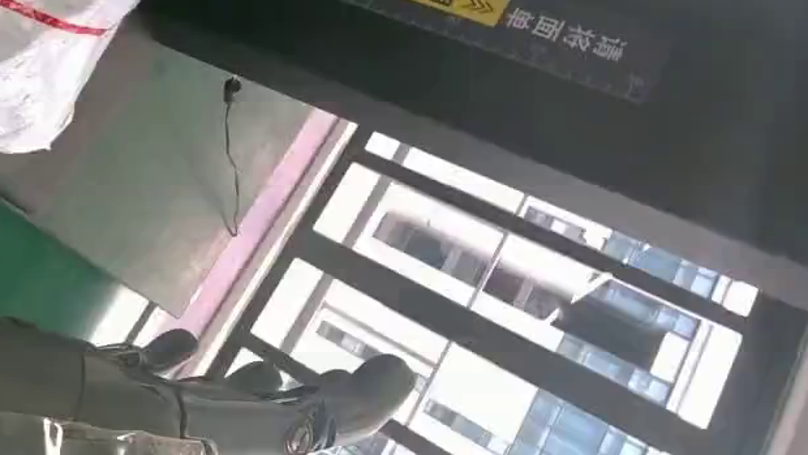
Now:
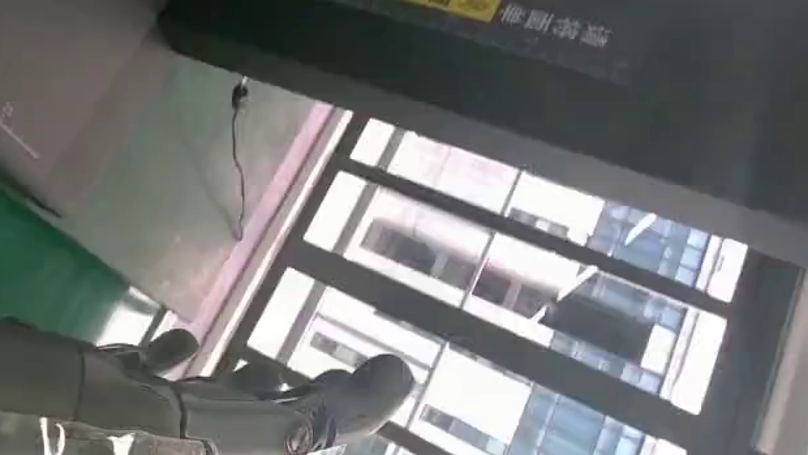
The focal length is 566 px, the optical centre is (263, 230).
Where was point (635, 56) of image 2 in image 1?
[651, 73]
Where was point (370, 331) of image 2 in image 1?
[377, 325]
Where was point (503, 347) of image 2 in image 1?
[509, 349]
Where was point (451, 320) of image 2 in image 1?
[458, 319]
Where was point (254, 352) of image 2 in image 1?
[258, 340]
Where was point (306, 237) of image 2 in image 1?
[316, 228]
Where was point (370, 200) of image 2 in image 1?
[384, 192]
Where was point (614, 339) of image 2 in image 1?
[624, 346]
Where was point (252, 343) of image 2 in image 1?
[255, 331]
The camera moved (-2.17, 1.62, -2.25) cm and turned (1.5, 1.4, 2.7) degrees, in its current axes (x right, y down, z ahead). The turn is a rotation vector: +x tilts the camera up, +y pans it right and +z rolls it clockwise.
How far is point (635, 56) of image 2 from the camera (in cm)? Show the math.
In image 1: (651, 73)
Lens distortion: small
With the camera's turn undone = (651, 73) rotated by (-1.5, -1.4, -2.7) degrees = (621, 74)
Disparity in y = 74 - 56 = 18 px
Pixels from centre = 74 - 230 = -156 px
Depth = (focal length * move down - pixels from centre * move ahead) / disparity = (566 * 1.62 - (-156) * (-2.25)) / 18 = (916.92 - 351) / 18 = 565.92 / 18 = 31.4 cm
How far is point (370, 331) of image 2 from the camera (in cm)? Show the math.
In image 1: (377, 325)
Lens distortion: small
With the camera's turn undone = (377, 325) rotated by (-1.5, -1.4, -2.7) degrees = (368, 335)
Disparity in y = 335 - 331 = 4 px, too small to triangulate
Estimated depth: about 298.3 cm
